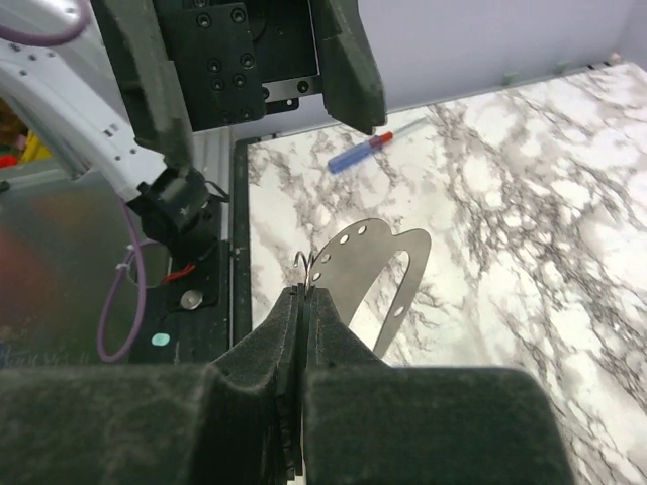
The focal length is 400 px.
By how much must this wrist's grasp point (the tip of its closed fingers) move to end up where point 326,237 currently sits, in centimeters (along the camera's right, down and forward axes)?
(0.5, -3.0, 41.0)

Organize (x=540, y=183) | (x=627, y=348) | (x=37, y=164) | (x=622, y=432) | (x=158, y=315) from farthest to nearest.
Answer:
(x=37, y=164) → (x=540, y=183) → (x=158, y=315) → (x=627, y=348) → (x=622, y=432)

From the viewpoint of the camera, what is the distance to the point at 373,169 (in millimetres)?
629

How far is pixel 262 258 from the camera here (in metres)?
0.554

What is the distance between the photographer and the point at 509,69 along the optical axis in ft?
2.452

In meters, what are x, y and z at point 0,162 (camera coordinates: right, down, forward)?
(-1.136, -0.290, 1.364)

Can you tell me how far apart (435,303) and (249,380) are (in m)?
0.430

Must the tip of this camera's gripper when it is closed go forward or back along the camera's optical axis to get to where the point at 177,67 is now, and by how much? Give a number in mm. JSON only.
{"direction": "forward", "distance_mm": 22}

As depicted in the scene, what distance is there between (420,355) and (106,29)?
396mm

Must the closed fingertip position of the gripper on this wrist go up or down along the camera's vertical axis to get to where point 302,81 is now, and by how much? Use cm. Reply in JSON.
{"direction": "up", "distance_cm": 9.9}

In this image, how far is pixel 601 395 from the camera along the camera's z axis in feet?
1.251

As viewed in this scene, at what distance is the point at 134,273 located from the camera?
1.871 ft

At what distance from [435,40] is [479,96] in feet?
0.410

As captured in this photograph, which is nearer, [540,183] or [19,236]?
[540,183]

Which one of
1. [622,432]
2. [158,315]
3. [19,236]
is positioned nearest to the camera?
[622,432]

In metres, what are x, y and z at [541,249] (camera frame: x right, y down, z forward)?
(0.268, 0.005, 0.491)

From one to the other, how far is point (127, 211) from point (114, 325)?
0.222 meters

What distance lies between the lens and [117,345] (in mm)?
500

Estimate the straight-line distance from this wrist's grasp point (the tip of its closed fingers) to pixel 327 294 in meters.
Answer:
0.019

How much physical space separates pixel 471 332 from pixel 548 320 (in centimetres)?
8.5

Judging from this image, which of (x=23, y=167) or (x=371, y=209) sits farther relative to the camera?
(x=23, y=167)

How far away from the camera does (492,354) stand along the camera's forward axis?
0.422 m

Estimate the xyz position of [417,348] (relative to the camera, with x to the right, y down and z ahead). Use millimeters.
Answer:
(100, 114, 440)

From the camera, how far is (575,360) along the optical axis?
15.93 inches

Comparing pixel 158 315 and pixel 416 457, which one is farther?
pixel 158 315

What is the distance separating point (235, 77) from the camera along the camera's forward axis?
178 millimetres

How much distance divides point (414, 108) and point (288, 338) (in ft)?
2.282
